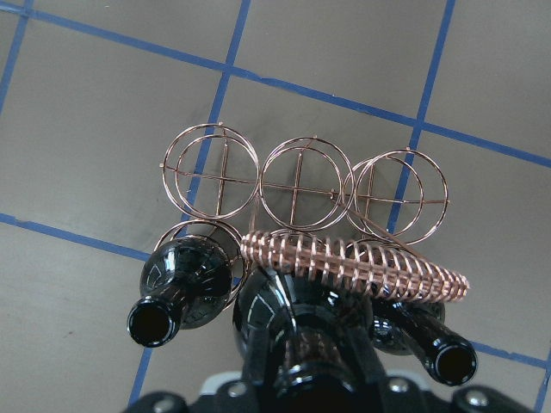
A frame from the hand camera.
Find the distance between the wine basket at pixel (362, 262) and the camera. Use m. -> 0.155 metres.
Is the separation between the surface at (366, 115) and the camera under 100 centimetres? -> Yes.
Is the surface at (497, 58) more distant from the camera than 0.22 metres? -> Yes.
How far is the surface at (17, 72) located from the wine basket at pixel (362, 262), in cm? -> 48.9 centimetres.
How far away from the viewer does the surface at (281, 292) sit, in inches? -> 7.2 inches.
